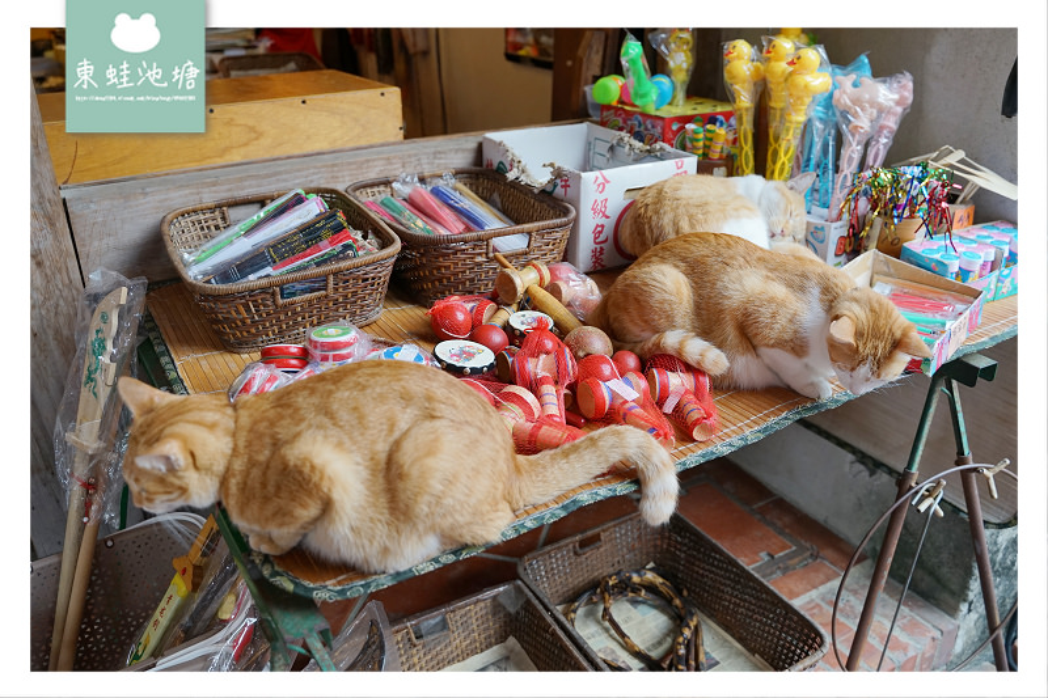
What is the depth value of the plastic wrapper at x=98, y=394?
A. 0.54 meters B. 1.55 meters C. 0.76 meters D. 1.09 meters
B
Camera distance of the cardboard box at x=586, y=180?
A. 1.82 meters B. 6.33 meters C. 3.39 meters D. 11.79 meters
A
